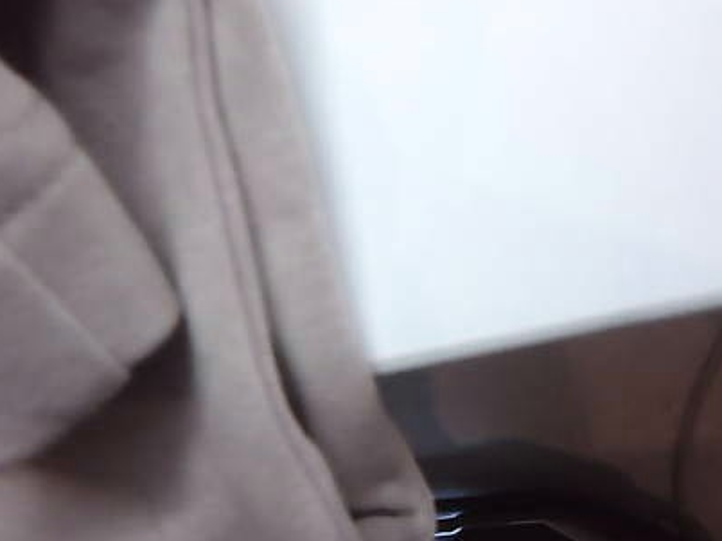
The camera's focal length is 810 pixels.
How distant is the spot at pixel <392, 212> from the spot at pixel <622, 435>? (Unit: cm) approx. 76.6 centimetres
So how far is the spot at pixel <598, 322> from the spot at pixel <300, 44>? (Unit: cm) approx. 4.9 centimetres
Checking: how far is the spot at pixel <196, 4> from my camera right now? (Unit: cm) approx. 8.6 centimetres
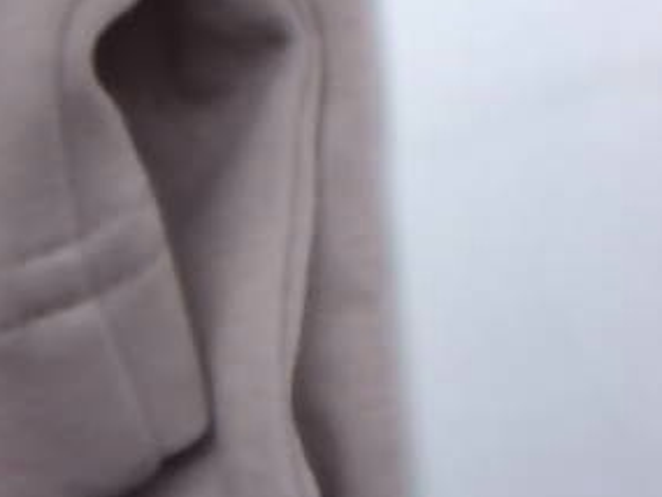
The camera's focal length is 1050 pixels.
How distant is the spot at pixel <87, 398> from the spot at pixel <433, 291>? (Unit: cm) approx. 4.2 centimetres
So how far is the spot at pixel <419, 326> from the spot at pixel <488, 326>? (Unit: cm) approx. 0.8 centimetres
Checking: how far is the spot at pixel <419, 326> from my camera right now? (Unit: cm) approx. 12.6 centimetres
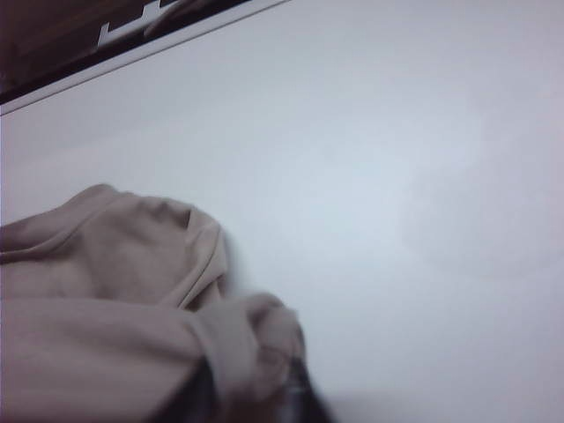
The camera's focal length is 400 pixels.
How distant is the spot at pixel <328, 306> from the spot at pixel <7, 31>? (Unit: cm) approx. 48.8 centimetres
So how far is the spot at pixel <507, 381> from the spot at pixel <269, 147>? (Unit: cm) approx. 17.1 centimetres
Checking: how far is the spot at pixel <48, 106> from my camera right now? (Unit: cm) approx. 38.5 centimetres
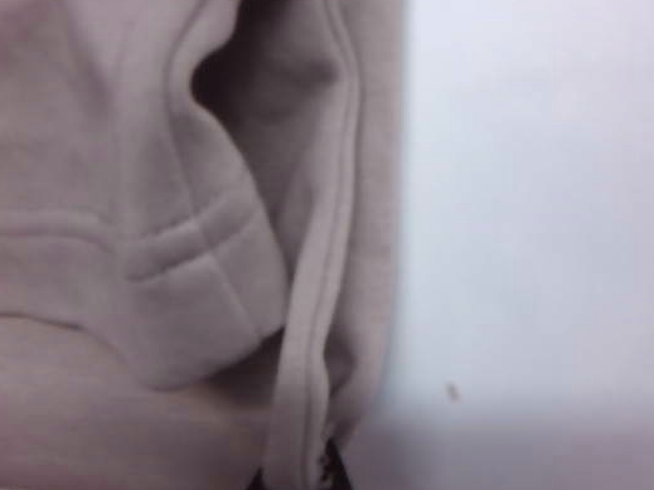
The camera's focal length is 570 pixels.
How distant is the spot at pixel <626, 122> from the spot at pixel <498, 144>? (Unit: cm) approx. 2.1 centimetres
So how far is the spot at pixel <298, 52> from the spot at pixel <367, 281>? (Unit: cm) approx. 4.7 centimetres
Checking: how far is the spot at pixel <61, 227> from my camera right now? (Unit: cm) approx. 14.0 centimetres
